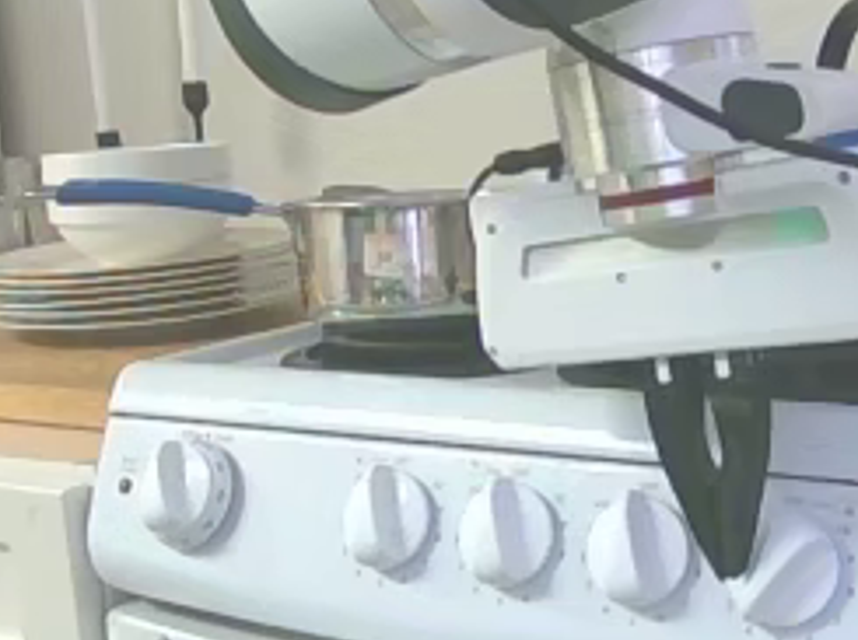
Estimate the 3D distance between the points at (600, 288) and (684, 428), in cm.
6.9
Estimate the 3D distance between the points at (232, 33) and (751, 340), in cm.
23.8
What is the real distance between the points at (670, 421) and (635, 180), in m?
0.106
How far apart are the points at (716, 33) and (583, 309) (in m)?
0.131
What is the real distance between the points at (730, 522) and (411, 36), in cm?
24.1
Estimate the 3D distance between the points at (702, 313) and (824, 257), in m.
0.058
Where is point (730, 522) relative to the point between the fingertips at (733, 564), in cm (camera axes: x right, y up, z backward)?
-0.3, 2.1, 1.4
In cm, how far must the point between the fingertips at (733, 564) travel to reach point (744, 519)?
2.8
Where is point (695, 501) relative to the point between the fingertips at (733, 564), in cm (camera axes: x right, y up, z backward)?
-1.7, 2.8, 0.7
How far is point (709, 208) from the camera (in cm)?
55.4
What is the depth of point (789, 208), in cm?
53.8
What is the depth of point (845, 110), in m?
0.517
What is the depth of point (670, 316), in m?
0.570
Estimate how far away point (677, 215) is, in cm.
56.2
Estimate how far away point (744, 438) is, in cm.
57.0
